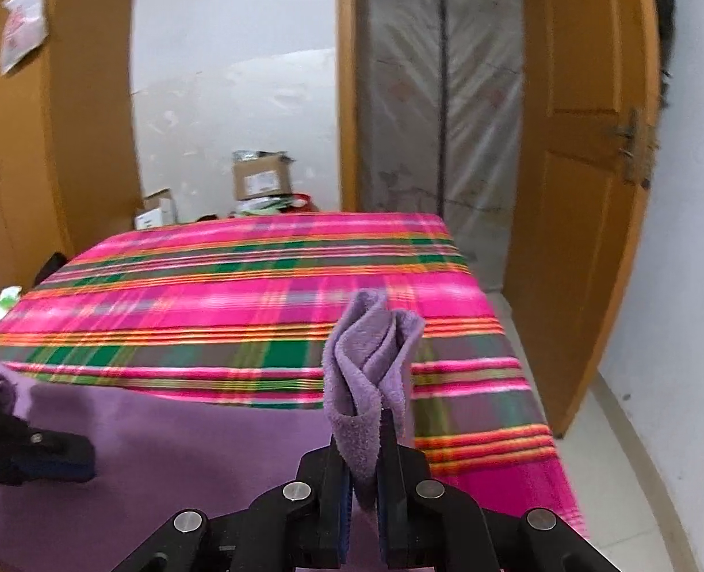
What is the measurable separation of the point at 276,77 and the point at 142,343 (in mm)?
1318

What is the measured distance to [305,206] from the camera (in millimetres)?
1345

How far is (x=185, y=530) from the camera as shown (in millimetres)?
57

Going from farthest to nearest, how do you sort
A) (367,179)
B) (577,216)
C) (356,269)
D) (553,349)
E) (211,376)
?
(367,179)
(553,349)
(577,216)
(356,269)
(211,376)

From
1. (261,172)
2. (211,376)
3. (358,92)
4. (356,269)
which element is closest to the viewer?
(211,376)

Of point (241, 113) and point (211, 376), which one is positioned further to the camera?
point (241, 113)

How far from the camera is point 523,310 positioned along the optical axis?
1452 millimetres

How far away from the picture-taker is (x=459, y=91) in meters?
1.472

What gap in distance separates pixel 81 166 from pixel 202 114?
563mm

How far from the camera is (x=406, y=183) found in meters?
1.699

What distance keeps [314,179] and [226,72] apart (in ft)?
2.099

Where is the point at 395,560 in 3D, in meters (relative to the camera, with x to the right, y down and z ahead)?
(0.009, 0.058, 0.059)

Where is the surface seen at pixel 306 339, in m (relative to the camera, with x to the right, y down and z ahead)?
(-0.041, 0.048, 0.318)

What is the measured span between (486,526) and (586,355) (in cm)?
101.1

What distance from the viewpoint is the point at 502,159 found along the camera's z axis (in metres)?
1.598

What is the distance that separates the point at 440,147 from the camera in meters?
1.610

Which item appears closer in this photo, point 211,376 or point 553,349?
point 211,376

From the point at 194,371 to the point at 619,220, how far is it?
92.4 cm

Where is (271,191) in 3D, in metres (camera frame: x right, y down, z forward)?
(-0.315, -0.374, 1.343)

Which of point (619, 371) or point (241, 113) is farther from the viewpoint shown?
point (241, 113)

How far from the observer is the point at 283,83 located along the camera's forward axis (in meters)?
1.273

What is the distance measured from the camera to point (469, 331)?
0.319 meters

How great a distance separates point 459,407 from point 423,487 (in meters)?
0.174
